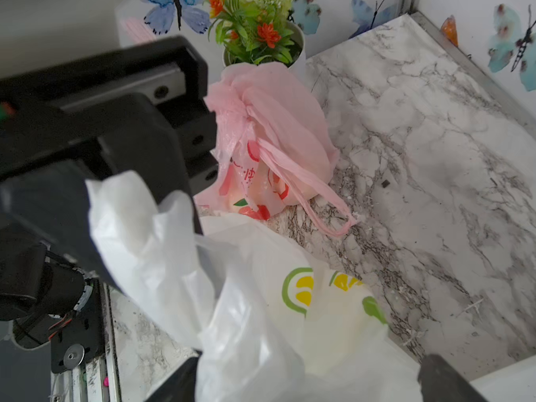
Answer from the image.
State whether the gripper appears to the left or right of the small potted plant @ (255,31) in the photo.
Right
Does the pink bag @ (276,155) lie within 200 millimetres of the gripper's fingertips in a direct line? (Y/N)
N
Tell me if the pink bag @ (276,155) is up or down from the small potted plant @ (255,31) in this photo.
Down
